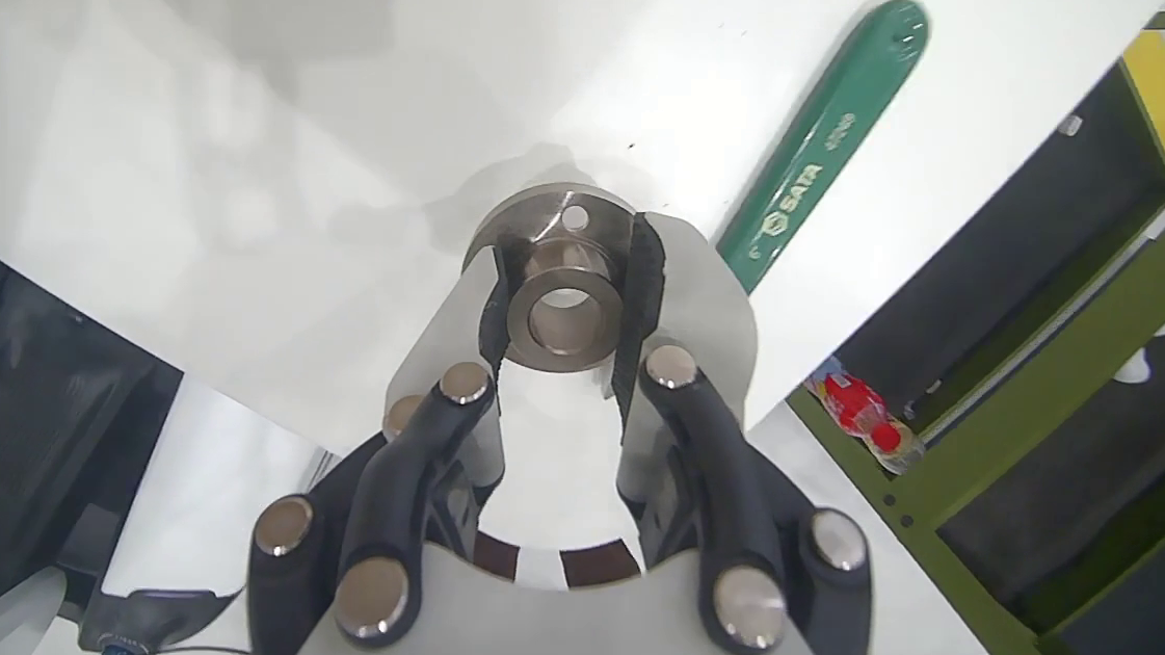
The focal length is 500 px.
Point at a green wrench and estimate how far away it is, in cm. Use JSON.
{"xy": [830, 121], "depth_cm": 14.0}
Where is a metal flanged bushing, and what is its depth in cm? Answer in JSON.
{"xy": [541, 224], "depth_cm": 12.6}
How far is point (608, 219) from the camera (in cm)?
12.5
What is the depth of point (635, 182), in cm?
15.8
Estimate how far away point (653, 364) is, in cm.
8.5
